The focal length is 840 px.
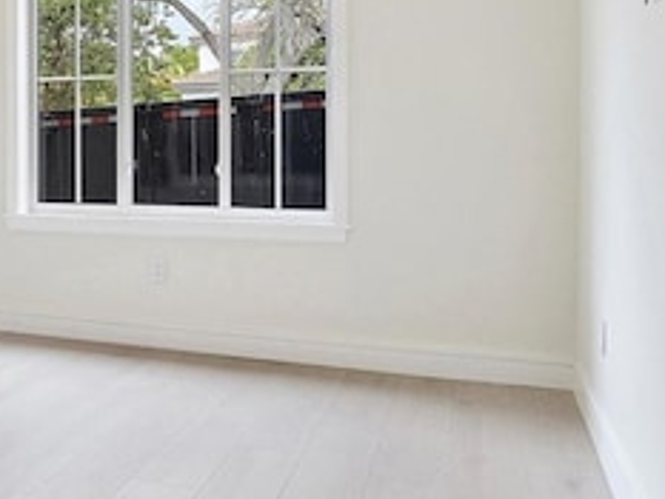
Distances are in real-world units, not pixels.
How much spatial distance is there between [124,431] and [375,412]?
1027 mm

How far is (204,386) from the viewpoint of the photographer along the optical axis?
377 centimetres

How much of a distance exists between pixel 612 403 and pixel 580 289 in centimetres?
87

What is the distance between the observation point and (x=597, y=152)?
3389 mm

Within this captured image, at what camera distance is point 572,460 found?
3.24m

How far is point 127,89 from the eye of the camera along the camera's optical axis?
175 inches

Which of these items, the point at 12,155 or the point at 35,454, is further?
the point at 12,155

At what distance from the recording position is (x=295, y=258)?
13.8 ft

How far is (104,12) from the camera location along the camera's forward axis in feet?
14.5

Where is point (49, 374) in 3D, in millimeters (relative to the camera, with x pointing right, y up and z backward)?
(-1298, -585, -3774)

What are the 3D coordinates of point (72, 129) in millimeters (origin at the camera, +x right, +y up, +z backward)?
(-1456, 668, -4530)

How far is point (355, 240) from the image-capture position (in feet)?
13.6

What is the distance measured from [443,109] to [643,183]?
161 cm

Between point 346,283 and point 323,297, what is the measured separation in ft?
0.43

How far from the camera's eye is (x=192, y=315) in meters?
4.34

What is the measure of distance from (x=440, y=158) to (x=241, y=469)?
181cm

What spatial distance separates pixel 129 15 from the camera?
440cm

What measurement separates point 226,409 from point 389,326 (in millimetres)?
1004

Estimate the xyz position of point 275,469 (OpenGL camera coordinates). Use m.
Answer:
(-0.21, -0.72, -2.92)
